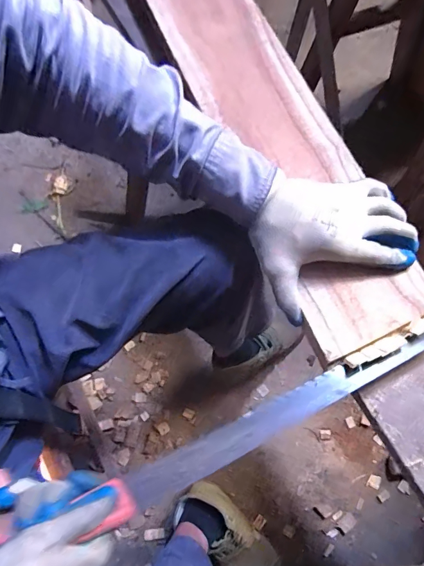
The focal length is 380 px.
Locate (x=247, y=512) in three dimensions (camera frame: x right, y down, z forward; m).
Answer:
(0.075, 0.488, 0.715)

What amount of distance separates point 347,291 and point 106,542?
333 mm

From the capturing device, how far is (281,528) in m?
0.704

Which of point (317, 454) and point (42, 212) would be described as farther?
point (42, 212)

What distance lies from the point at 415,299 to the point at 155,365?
2.098 ft

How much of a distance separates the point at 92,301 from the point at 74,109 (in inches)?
7.04

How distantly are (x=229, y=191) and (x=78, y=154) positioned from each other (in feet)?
2.917

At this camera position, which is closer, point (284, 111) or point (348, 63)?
point (284, 111)

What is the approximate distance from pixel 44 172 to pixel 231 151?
0.900 meters

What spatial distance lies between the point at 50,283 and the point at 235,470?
0.557 meters

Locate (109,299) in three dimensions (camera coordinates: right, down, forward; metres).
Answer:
(-0.111, 0.025, 0.439)

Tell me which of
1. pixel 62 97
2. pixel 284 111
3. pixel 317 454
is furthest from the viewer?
pixel 317 454

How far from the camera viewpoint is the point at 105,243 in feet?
1.457

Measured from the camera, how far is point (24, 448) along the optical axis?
451mm

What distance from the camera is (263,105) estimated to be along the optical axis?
1.655 ft

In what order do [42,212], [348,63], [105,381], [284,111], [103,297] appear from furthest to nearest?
[348,63] → [42,212] → [105,381] → [284,111] → [103,297]

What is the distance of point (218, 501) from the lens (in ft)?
2.172

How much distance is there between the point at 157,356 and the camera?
895 mm

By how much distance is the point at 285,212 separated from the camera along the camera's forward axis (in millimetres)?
388

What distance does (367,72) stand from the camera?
1.225m

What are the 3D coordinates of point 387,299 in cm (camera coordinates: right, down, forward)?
(18.3, 2.1, 38.5)

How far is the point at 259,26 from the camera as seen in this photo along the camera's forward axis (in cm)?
54.5

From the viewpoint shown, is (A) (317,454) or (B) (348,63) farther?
(B) (348,63)
